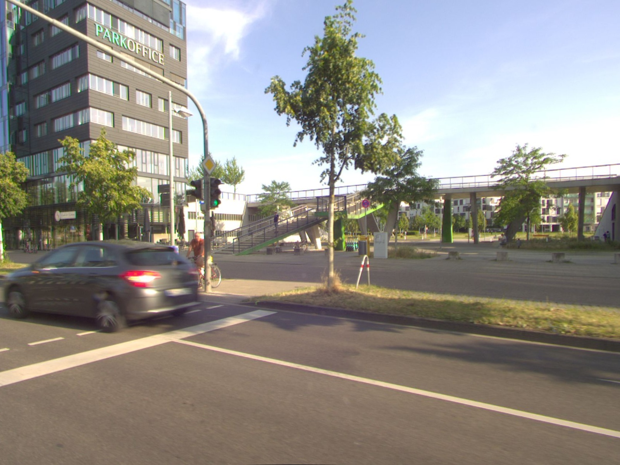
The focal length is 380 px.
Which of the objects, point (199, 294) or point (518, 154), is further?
point (518, 154)

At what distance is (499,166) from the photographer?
36.1 meters

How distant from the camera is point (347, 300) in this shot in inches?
337

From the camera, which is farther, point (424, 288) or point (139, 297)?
point (424, 288)

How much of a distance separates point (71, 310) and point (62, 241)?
41.3 m

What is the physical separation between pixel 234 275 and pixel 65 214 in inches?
1257

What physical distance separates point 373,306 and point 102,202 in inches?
435

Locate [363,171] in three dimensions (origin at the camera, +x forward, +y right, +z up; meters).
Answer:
(9.40, 1.30, 1.44)

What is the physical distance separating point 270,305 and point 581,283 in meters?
11.0

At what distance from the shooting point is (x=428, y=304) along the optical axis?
27.0 ft

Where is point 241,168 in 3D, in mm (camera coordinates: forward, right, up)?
(64917, -11748, 10473)

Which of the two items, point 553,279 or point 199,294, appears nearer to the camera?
point 199,294

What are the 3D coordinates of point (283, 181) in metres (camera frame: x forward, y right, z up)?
(47.64, -3.41, 6.07)

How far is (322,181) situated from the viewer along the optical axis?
960cm

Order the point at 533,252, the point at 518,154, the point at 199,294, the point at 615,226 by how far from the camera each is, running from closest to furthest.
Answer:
the point at 199,294 < the point at 533,252 < the point at 518,154 < the point at 615,226

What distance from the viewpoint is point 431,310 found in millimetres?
7244

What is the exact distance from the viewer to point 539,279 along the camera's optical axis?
14045 millimetres

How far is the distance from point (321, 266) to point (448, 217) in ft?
125

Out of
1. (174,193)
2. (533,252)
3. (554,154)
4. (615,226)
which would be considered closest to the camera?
(174,193)

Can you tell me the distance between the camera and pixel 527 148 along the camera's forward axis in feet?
113

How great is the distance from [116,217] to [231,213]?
42220mm

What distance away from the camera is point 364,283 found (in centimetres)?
1287

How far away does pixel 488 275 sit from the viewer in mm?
15198
